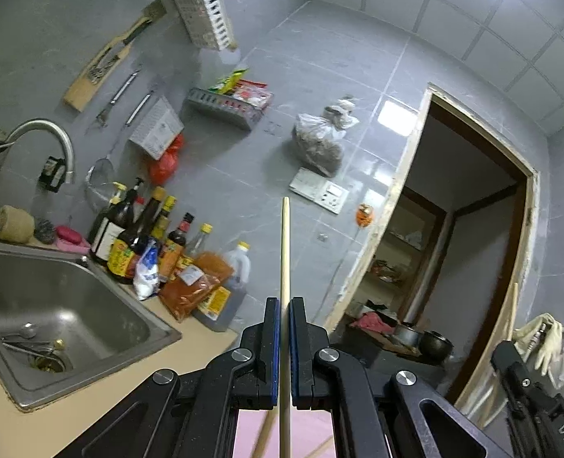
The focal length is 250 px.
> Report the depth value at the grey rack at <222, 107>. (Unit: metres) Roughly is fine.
0.72 metres.
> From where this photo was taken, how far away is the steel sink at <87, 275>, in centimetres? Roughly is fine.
47 centimetres.
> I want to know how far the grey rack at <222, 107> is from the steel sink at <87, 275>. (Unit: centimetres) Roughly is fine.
63 centimetres.
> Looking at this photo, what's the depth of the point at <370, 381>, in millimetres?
66 millimetres.
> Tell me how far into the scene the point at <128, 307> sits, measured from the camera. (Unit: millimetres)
460 millimetres.
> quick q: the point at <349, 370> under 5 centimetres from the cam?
No.
